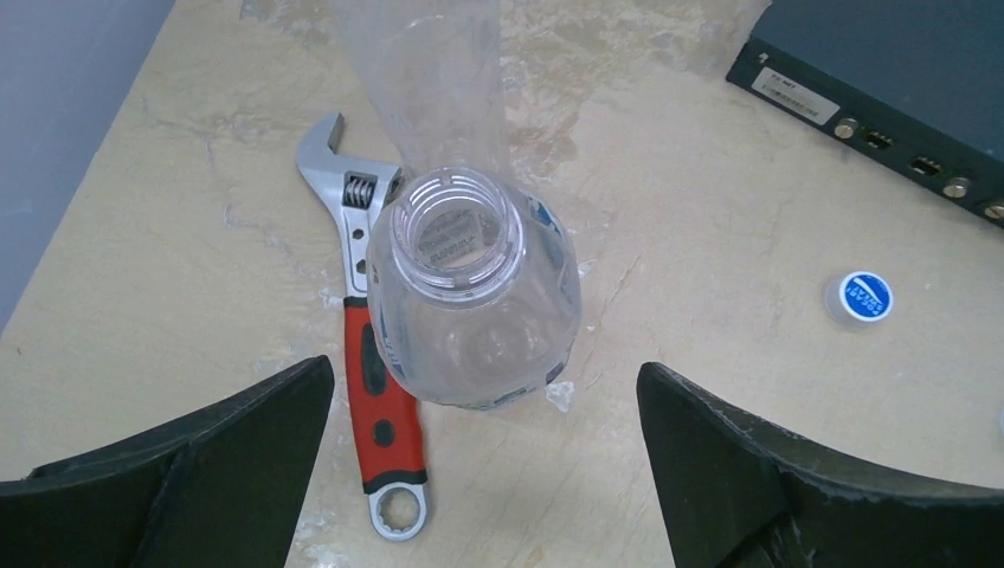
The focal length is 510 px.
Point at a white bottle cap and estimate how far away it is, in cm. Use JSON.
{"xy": [858, 292], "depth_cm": 28.3}
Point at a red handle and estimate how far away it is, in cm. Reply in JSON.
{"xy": [381, 405], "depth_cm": 27.6}
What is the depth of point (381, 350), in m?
0.151
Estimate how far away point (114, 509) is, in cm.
6.7
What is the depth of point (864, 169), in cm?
31.7
